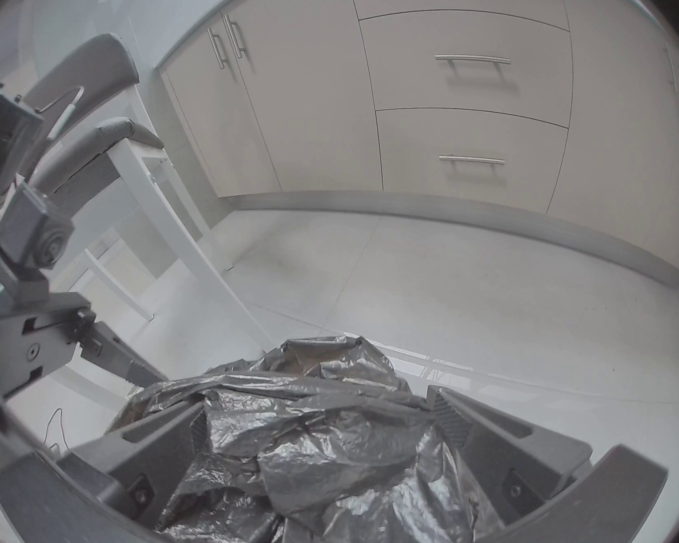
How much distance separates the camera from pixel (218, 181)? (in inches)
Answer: 33.1 inches from the camera.
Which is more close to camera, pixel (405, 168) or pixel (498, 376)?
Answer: The closer one is pixel (498, 376).
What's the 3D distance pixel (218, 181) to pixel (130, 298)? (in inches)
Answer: Roughly 24.5 inches.
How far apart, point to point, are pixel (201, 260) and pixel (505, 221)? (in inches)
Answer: About 29.2 inches, straight-line.
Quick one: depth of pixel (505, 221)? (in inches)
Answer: That's 21.0 inches.
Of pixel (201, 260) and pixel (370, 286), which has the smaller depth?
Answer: Should be pixel (201, 260).
